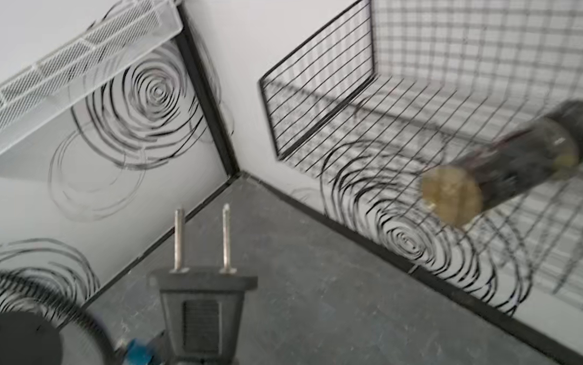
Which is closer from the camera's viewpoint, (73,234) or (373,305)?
(373,305)

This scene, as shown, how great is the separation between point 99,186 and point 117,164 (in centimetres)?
5.6

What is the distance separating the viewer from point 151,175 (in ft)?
2.464

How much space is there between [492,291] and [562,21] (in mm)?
360

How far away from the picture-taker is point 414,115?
1.566 feet

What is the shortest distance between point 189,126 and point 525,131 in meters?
0.637

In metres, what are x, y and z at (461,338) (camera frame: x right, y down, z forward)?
(0.210, 0.189, 0.532)

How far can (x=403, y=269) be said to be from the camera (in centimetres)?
63.3

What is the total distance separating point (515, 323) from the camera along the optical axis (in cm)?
55.6

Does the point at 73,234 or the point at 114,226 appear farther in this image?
the point at 114,226

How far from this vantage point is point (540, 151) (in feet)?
0.890

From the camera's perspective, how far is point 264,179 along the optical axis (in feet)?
2.771

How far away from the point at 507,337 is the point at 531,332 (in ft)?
0.124

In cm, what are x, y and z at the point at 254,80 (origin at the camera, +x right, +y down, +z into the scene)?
(-7.1, -16.9, 65.2)

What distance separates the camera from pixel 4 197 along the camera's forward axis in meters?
0.540

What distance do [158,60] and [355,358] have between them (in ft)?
1.938

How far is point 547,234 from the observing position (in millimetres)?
468

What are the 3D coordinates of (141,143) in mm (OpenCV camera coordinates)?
(-314, -78, 710)

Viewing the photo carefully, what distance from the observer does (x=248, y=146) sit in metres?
0.806

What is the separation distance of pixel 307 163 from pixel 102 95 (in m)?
0.401

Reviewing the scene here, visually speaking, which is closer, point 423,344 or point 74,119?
point 423,344

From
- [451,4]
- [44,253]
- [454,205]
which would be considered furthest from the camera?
[44,253]

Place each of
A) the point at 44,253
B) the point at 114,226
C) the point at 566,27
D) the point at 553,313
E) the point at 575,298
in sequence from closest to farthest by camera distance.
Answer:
the point at 566,27, the point at 575,298, the point at 553,313, the point at 44,253, the point at 114,226
